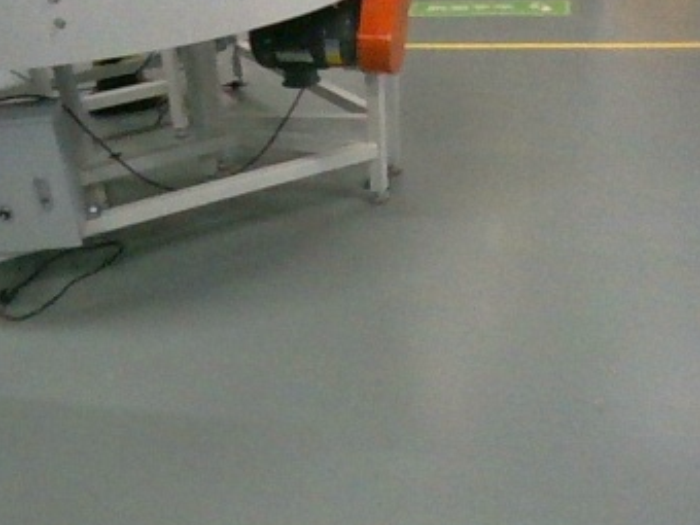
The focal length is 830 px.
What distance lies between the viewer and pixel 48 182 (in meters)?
1.868

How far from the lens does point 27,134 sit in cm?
181.2

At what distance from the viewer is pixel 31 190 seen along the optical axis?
1.869 m

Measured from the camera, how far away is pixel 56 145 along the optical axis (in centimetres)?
183.0

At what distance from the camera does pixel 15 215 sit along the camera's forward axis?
1889 millimetres
